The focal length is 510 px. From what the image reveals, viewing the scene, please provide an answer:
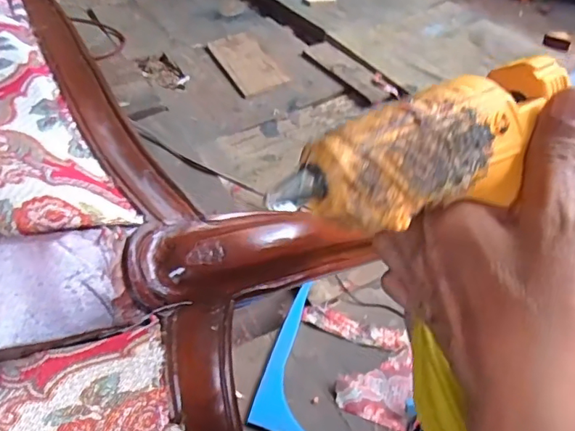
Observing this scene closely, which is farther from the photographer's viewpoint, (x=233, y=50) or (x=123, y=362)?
(x=233, y=50)

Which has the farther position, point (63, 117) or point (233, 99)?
point (233, 99)

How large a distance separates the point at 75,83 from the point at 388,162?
0.908ft

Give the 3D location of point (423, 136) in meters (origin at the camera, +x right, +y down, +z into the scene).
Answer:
(0.053, -0.031, 0.202)

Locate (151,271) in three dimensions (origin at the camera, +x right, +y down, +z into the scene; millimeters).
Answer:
(-79, 32, 290)

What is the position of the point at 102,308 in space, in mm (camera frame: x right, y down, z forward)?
(-99, 50, 267)

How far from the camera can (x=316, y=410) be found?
818 mm

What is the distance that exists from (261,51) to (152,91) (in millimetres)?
411

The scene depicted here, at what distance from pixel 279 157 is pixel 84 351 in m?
1.170

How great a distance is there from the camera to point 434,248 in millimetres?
242

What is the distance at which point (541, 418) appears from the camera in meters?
0.192

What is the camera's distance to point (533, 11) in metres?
1.951

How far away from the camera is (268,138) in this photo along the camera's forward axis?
1461mm

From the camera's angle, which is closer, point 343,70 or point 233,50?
point 343,70

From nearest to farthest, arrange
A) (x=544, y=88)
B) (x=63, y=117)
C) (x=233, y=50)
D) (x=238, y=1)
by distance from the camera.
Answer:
(x=544, y=88), (x=63, y=117), (x=233, y=50), (x=238, y=1)

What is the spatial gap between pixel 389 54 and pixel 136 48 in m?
0.945

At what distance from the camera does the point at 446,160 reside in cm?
20.8

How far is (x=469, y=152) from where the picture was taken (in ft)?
0.699

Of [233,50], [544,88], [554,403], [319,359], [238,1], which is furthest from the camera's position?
[238,1]

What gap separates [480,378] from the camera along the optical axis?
211mm

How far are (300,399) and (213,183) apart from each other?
2.118 ft

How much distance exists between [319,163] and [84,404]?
18.2 cm

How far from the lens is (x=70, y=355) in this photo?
0.852 ft
